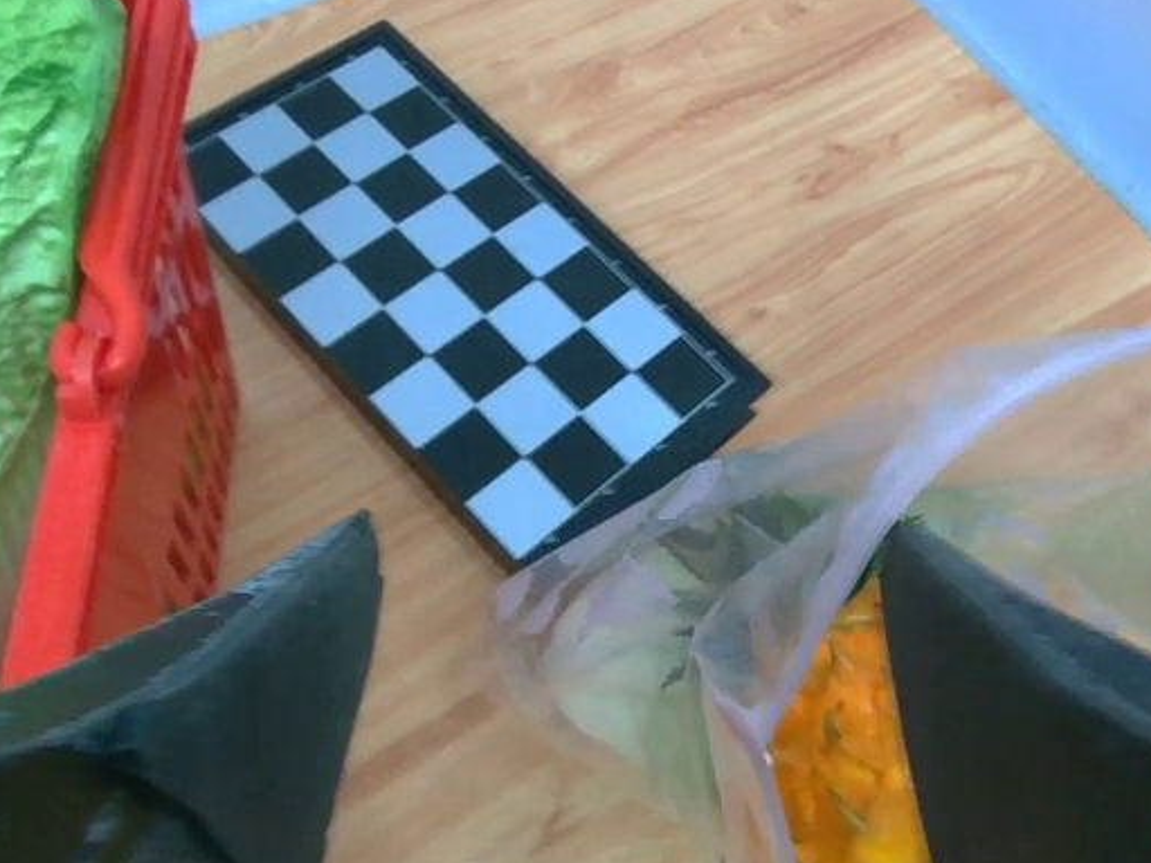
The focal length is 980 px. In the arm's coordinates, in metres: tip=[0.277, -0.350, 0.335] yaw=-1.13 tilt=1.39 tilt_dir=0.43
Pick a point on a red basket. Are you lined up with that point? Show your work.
Red basket: pixel (102, 475)
Going straight down, the gripper lands at: (558, 812)
Error right in the image ~ -0.121 m
Error up in the image ~ 0.044 m
Image right, in the arm's axes = (cos(yaw), sin(yaw)) = (cos(-1.13), sin(-1.13)) = (0.427, -0.904)
Image up, in the arm's axes = (-sin(yaw), cos(yaw)) = (0.904, 0.427)
Move = error right * image right + error up * image up = -0.121 * (0.427, -0.904) + 0.044 * (0.904, 0.427) = (-0.012, 0.128) m
Target = tip + move = (0.277, -0.350) + (-0.012, 0.128) = (0.265, -0.222) m
Distance to move = sqrt((-0.012)**2 + 0.128**2) = 0.129 m
Lined up (within 0.02 m)? 0.129 >= 0.02, so no
